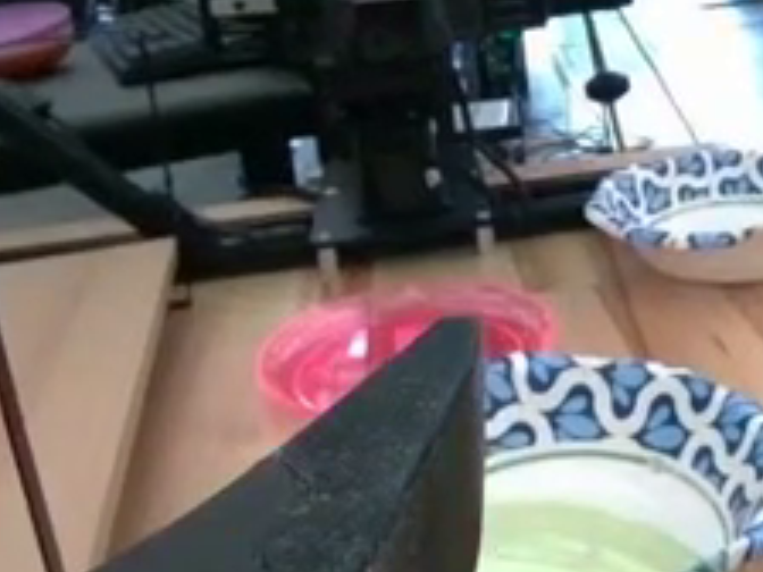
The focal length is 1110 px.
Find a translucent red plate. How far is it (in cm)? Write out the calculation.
Pixel: (342, 335)
Edges: (261, 376), (533, 298)
Size in the image = sqrt((533 - 261)**2 + (376 - 298)**2) = 283 px
Physical size ~ 15.4 cm
Depth = focal length * physical size / size in the image = 1110 * 15.4 / 283 = 60.4 cm
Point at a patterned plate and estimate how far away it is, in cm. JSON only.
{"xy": [723, 243], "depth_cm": 61.0}
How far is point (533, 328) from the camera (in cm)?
59.9
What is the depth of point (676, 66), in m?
4.860
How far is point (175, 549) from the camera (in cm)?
6.2
